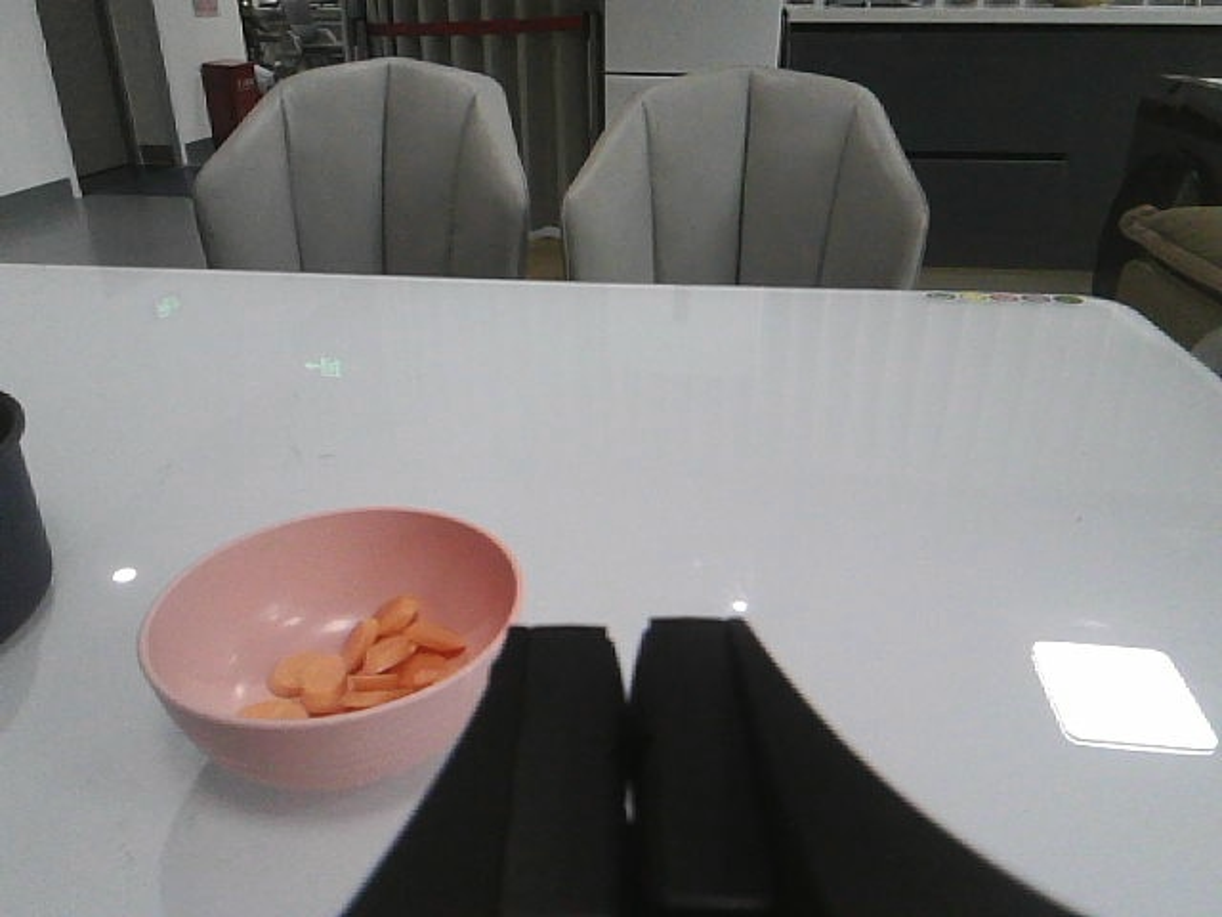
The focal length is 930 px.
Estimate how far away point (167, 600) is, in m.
0.336
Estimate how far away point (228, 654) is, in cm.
36.3
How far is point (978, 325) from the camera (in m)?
0.766
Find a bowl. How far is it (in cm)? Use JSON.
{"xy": [287, 591], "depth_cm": 38.7}
